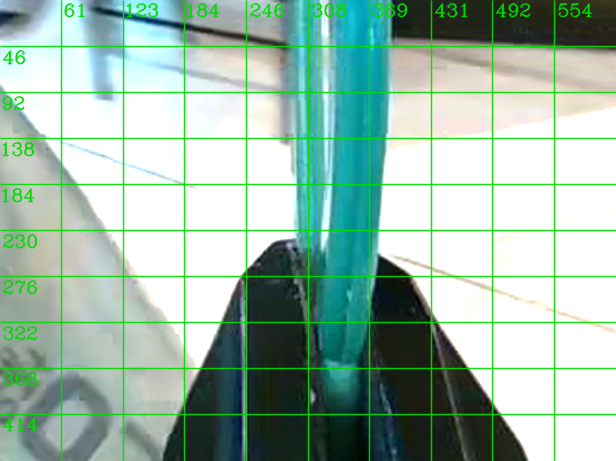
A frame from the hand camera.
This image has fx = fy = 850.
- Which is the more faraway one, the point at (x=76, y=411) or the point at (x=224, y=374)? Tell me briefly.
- Probably the point at (x=76, y=411).
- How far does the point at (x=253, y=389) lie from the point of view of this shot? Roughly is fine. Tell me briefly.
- The camera is 71 mm from the point at (x=253, y=389).
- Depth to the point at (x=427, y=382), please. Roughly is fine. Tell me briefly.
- I'd estimate 76 mm.
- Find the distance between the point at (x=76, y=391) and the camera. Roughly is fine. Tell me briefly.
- 151 mm from the camera.
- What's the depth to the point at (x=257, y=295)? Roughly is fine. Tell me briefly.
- That's 80 mm.
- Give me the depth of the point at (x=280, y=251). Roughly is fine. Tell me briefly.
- 88 mm, roughly.
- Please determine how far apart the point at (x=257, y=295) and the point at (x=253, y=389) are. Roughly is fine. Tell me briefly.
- The distance is about 12 mm.
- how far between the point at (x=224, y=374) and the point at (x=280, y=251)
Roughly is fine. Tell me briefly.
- My estimate is 18 mm.
